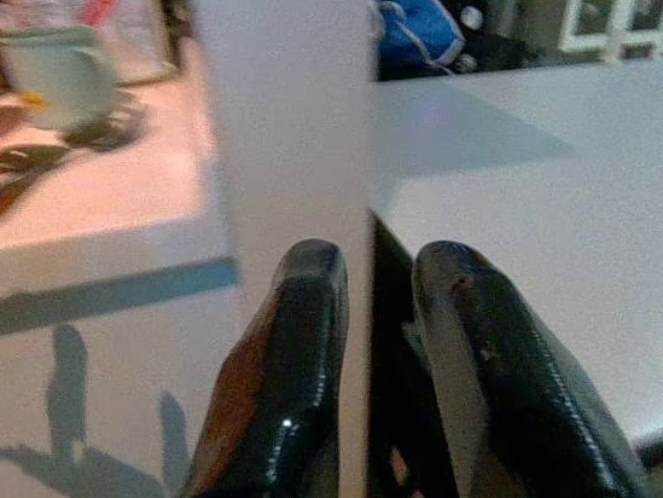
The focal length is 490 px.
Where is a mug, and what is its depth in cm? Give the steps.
Location: (62, 74)
Edges: (16, 91), (105, 52)
Span in the image = sqrt((105 - 16)^2 + (91 - 52)^2) = 97 px
Physical span ≈ 8.3 cm
Distance = focal length * physical span / span in the image = 490 * 8.3 / 97 = 41.9 cm
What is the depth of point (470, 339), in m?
0.068
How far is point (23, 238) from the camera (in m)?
0.272
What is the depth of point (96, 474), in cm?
38.5
